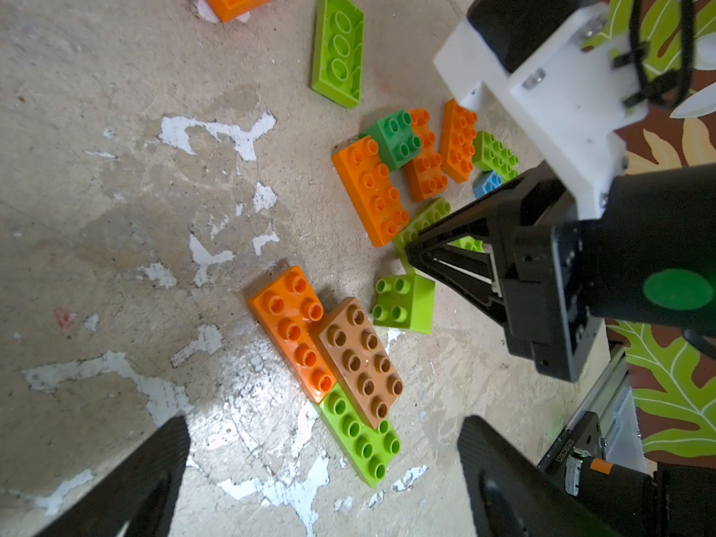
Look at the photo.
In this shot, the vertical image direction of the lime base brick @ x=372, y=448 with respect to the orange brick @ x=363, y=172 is down.
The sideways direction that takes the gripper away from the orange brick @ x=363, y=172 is left.
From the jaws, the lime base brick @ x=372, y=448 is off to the right as seen in the photo.
